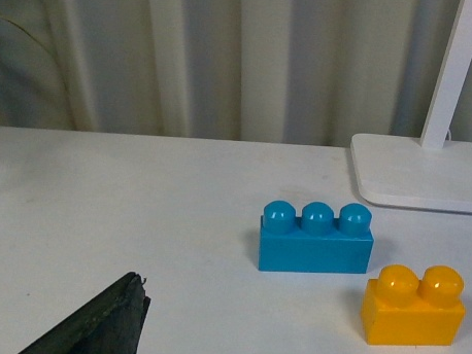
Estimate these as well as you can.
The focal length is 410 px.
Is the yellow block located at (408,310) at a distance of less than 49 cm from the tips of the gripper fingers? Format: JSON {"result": true}
